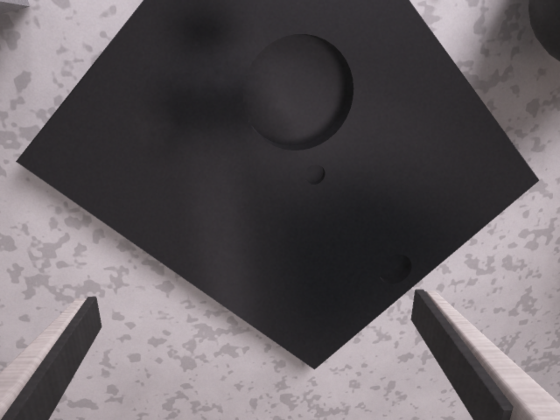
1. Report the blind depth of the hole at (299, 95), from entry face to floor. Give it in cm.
1
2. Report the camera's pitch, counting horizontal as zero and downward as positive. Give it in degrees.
64
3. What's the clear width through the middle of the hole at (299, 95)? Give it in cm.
5
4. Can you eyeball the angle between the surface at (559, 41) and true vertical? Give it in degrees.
0
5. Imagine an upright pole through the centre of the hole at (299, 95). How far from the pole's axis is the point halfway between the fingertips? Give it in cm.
5
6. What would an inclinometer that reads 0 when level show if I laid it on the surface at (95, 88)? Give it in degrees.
0
